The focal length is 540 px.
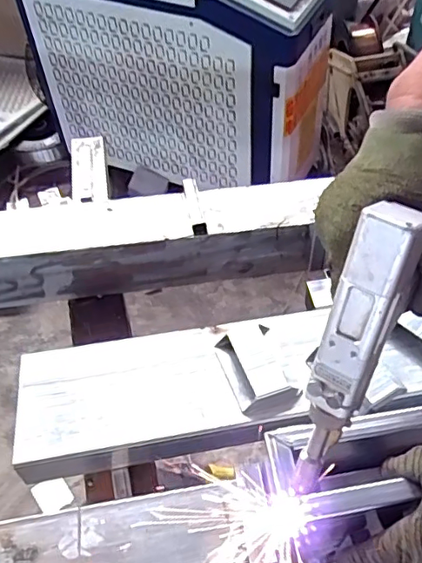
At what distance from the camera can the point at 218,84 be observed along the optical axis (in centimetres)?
154.8

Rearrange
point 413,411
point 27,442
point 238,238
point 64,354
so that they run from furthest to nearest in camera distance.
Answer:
point 238,238, point 64,354, point 27,442, point 413,411

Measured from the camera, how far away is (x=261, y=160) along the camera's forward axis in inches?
67.12

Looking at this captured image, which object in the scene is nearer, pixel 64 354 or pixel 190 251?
pixel 64 354

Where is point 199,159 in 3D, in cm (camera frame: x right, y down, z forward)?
(-3.2, -39.1, 176.7)

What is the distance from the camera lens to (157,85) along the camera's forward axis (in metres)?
1.642

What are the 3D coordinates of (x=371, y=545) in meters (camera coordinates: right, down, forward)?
(0.127, 0.208, 0.408)

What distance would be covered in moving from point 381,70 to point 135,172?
2.870ft

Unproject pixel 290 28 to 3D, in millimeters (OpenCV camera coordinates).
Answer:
(204, -639, 1387)

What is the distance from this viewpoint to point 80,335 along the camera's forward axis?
2.612 feet

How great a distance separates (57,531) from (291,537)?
0.776 ft

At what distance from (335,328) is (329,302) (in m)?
0.404

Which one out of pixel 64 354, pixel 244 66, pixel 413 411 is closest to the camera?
pixel 413 411

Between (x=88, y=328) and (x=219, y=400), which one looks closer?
(x=219, y=400)

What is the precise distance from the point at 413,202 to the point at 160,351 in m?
0.420

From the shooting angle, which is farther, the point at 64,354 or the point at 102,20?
the point at 102,20

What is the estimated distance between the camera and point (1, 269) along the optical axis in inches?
29.91

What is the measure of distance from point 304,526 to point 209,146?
145.7 cm

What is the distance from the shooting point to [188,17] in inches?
56.29

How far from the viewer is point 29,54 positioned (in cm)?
232.2

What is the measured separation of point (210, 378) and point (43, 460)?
20.2 cm

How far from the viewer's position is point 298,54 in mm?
1436

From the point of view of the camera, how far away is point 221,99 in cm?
158.5
